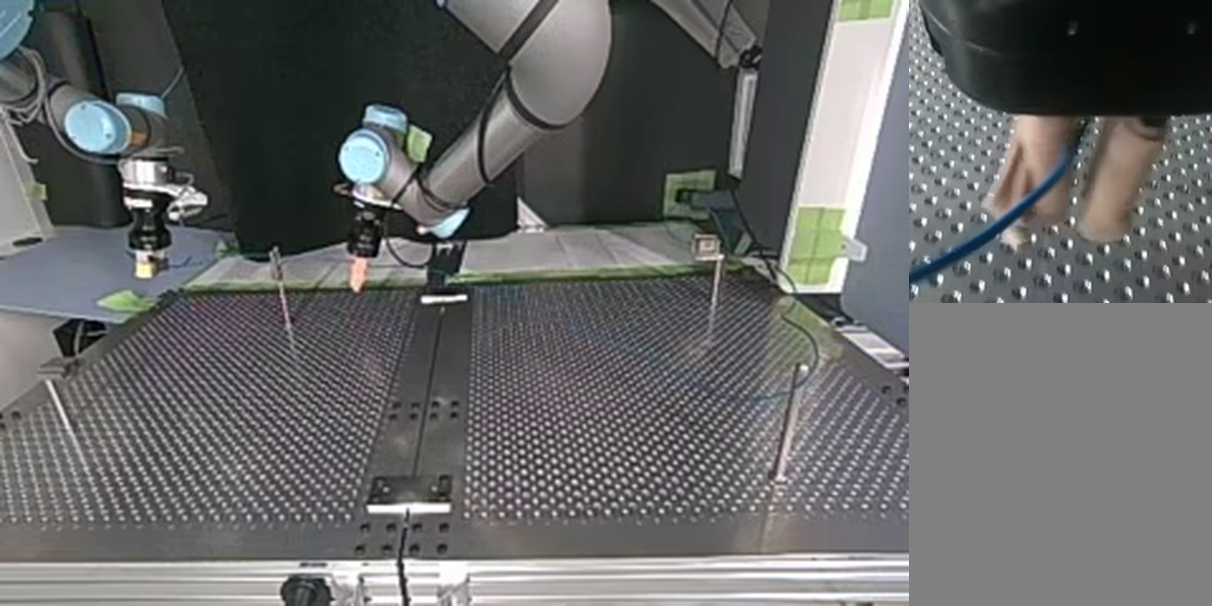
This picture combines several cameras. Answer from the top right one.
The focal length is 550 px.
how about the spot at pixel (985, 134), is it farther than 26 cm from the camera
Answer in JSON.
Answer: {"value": true}
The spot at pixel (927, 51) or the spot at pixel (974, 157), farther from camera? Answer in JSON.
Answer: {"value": "spot at pixel (927, 51)"}
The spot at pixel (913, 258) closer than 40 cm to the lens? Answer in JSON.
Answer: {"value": true}
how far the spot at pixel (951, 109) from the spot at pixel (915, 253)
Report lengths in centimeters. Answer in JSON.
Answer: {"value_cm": 15.8}
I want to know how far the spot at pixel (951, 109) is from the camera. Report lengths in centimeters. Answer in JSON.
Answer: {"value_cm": 41.0}
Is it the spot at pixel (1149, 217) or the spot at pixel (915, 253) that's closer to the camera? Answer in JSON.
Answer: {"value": "spot at pixel (915, 253)"}
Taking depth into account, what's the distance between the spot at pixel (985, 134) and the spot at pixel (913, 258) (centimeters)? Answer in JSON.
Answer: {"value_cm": 13.1}
